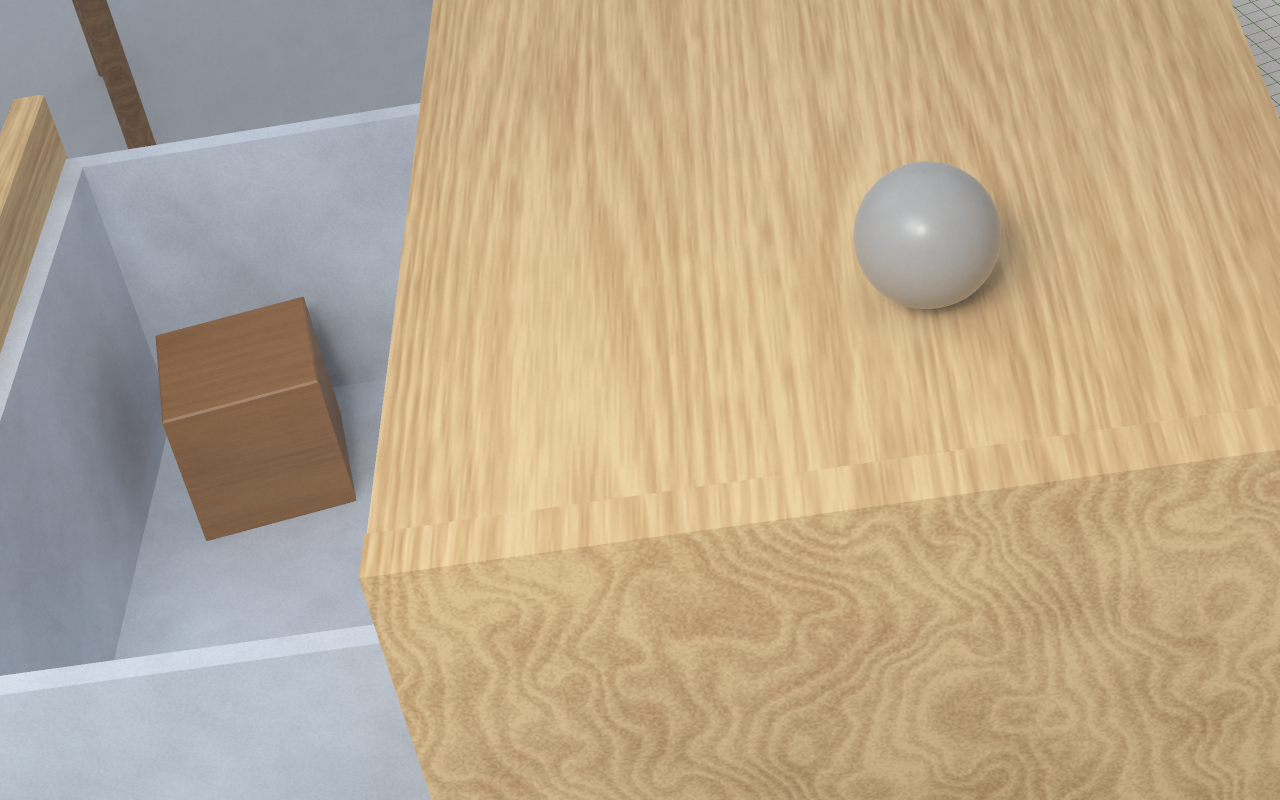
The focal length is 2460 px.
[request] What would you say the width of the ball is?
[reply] about 1.5 in
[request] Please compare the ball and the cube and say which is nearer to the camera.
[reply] the ball
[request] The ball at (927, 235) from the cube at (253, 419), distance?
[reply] about 12.9 in
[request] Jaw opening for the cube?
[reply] about 2.5 in
